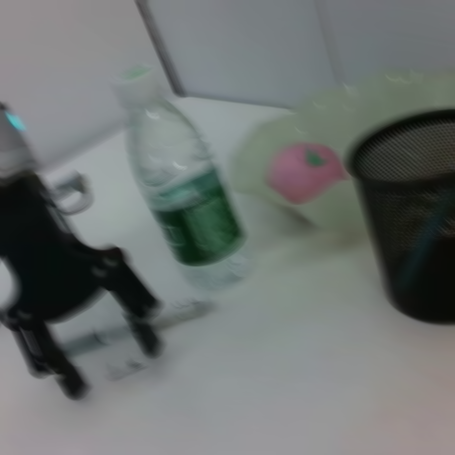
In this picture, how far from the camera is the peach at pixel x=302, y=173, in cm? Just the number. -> 47.3
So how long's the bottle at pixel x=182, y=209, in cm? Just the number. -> 17.9
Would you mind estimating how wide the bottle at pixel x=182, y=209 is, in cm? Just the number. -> 5.8
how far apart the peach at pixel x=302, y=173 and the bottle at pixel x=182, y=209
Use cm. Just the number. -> 11.2
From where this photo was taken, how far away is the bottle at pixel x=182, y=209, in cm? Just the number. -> 42.2
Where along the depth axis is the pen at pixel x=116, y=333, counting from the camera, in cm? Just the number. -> 45.5
